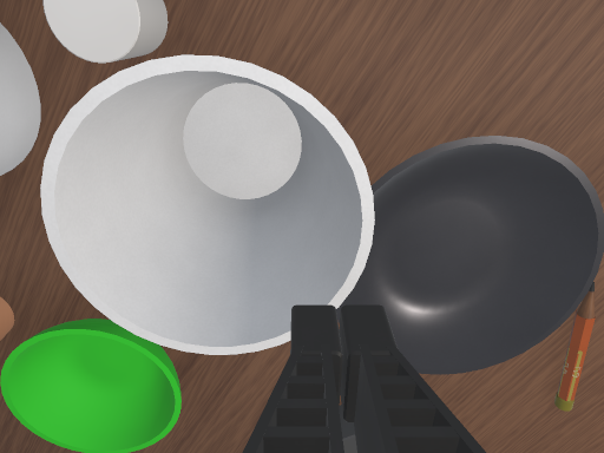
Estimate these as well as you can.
The distance between the camera and the spot at (100, 89) comes out to 9cm.
Relative to the camera, the cylinder located at (107, 27) sits at a depth of 13cm.
A straight line from the bowl located at (480, 250) to the cylinder located at (107, 27) would be 18cm long.
Measured in 3D, the distance from the spot at (34, 50) to the cup located at (205, 203) is 9cm.
The bowl located at (480, 250) is more remote from the camera than the spot at (99, 52) by 7cm.
The depth of the cup located at (205, 203) is 17cm.
The pencil located at (576, 352) sits 23cm from the camera.
Comparing the spot at (212, 46) with the spot at (103, 91), the nearer to the camera is the spot at (103, 91).
